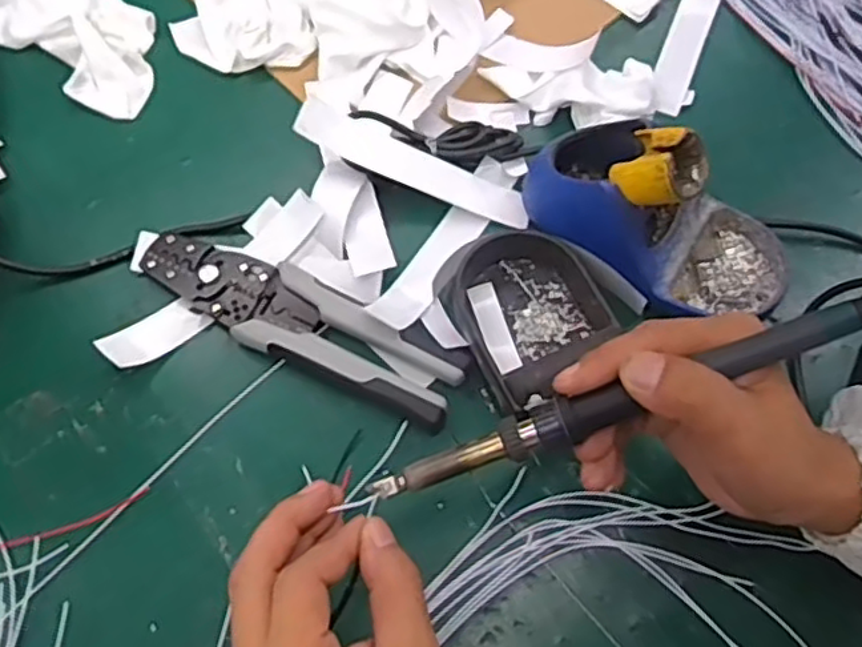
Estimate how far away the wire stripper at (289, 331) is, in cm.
44.0
